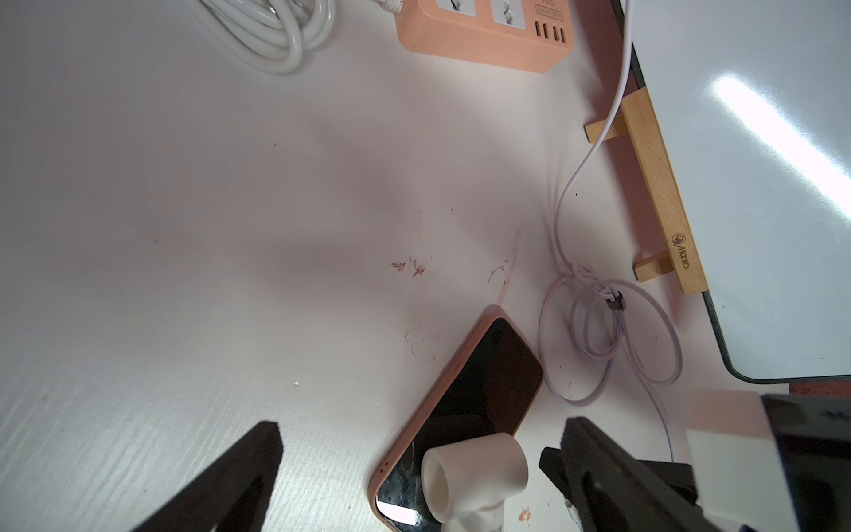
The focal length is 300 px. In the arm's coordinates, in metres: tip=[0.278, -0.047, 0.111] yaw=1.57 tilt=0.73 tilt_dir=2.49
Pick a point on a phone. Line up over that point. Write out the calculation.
Phone: pixel (484, 382)
Spot straight below the gripper: (342, 364)
Error right in the image: about 0.103 m
Error up in the image: about -0.022 m
Image right, in the arm's axes = (cos(yaw), sin(yaw)) = (cos(1.57), sin(1.57)) = (0.001, 1.000)
Image up, in the arm's axes = (-sin(yaw), cos(yaw)) = (-1.000, 0.001)
Move = error right * image right + error up * image up = 0.103 * (0.001, 1.000) + (-0.022) * (-1.000, 0.001) = (0.022, 0.103) m
Target = tip + move = (0.278, -0.047) + (0.022, 0.103) = (0.300, 0.056) m
Distance to move = sqrt(0.022^2 + 0.103^2) = 0.105 m
Lined up before the move (within 0.02 m)? 0.105 >= 0.02, so no
